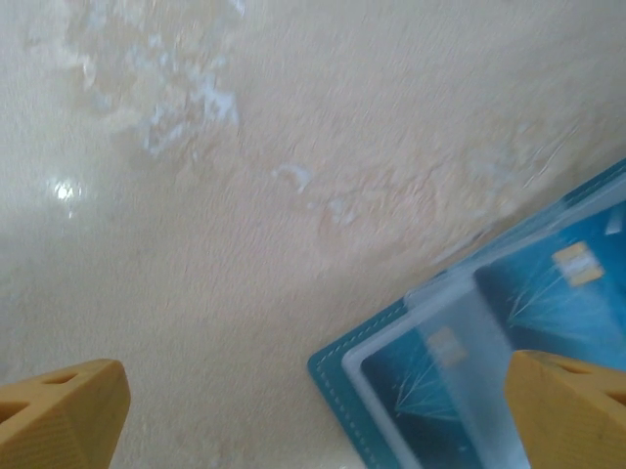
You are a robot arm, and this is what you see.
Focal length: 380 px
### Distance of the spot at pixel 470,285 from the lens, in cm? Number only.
12

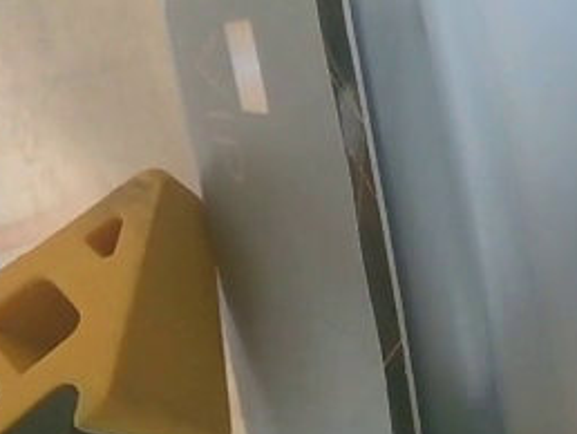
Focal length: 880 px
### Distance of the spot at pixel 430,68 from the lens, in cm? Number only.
9

